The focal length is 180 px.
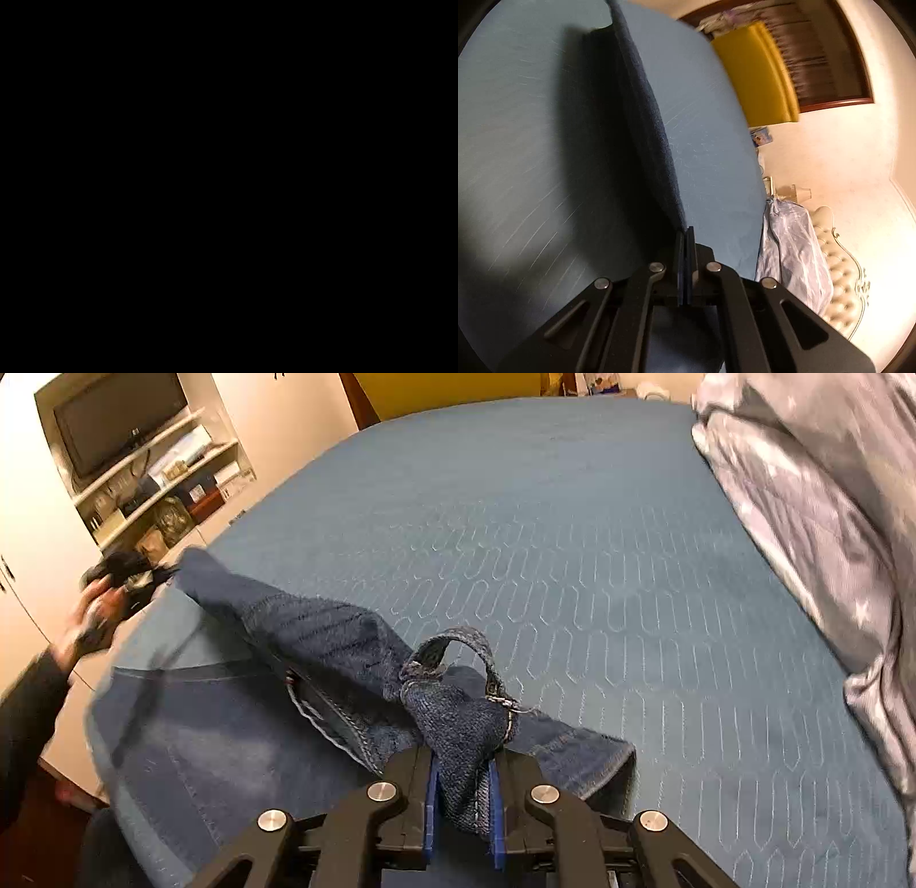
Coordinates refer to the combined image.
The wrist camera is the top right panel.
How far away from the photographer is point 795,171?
2.03 metres

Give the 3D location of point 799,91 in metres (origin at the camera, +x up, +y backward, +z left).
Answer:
(1.664, -2.267, -1.912)

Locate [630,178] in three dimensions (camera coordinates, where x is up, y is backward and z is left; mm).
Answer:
(15, -249, 84)

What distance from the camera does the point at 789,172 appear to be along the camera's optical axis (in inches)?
81.76

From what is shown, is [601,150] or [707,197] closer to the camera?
[601,150]

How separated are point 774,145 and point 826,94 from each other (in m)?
1.77

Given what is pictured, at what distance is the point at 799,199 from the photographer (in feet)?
6.60

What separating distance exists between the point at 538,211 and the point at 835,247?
6.682 ft

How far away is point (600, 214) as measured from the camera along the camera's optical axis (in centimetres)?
19.8

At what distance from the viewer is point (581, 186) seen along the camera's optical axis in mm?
181

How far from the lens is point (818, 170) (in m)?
1.87

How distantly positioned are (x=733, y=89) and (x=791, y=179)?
1529mm

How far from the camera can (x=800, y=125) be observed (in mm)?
1708

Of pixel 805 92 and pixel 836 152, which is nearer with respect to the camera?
pixel 836 152

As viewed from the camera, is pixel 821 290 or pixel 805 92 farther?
pixel 805 92

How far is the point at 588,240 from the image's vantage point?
0.18 metres

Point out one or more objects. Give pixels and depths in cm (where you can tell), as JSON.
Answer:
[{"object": "pants", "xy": [646, 120], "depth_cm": 12.1}, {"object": "tufted headboard", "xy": [841, 275]}, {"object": "bed", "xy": [704, 149], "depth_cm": 49.5}]

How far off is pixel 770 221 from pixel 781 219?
10.0 cm
